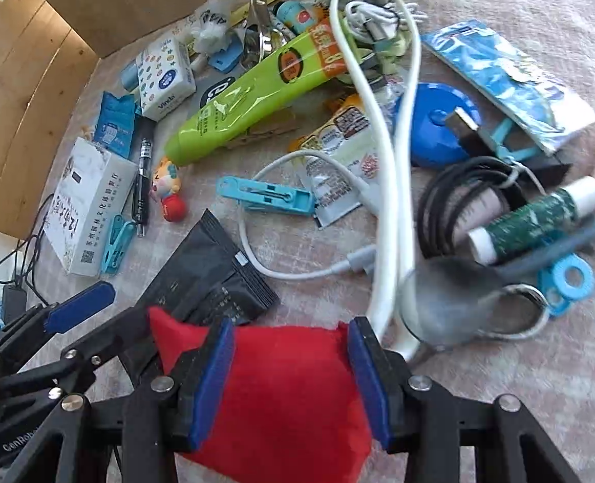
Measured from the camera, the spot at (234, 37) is 230 mm away.
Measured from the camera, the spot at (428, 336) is 107 mm away.
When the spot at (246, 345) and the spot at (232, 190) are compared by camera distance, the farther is the spot at (232, 190).
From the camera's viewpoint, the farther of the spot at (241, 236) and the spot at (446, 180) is the spot at (241, 236).
